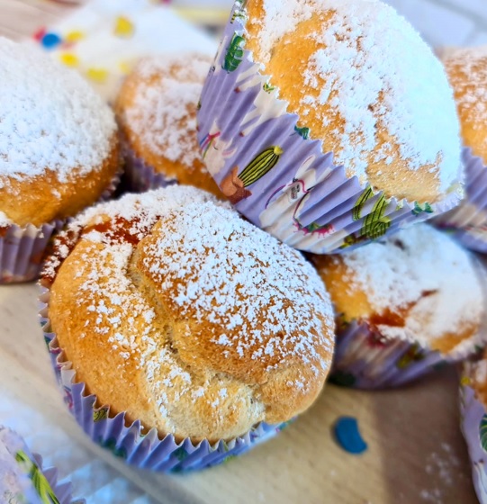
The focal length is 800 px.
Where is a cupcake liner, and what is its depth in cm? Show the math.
Location: (286, 162)
Edges: (205, 85), (369, 239)
Size in the image = √((369 − 205)² + (239 − 85)²) = 225 px
Physical size ≈ 5.4 cm
Depth = focal length × physical size / size in the image = 800 × 5.4 / 225 = 19.2 cm
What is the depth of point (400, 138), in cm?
18.1
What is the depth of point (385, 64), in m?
0.180
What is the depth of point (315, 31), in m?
0.181
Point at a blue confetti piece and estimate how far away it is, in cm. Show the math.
Location: (349, 436)
Edges: (339, 418), (359, 454)
Size in the image = √((359 − 339)² + (454 − 418)²) = 41 px
Physical size ≈ 1.1 cm
Depth = focal length × physical size / size in the image = 800 × 1.1 / 41 = 21.5 cm
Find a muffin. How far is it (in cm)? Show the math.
Location: (184, 328)
Edges: (55, 250), (309, 404)
Size in the image = √((309 − 55)² + (404 − 250)²) = 297 px
Physical size ≈ 6.7 cm
Depth = focal length × physical size / size in the image = 800 × 6.7 / 297 = 18.0 cm
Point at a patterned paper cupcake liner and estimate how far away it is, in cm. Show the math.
Location: (133, 434)
Edges: (56, 376), (221, 463)
Size in the image = √((221 − 56)² + (463 − 376)²) = 187 px
Physical size ≈ 4.3 cm
Depth = focal length × physical size / size in the image = 800 × 4.3 / 187 = 18.4 cm
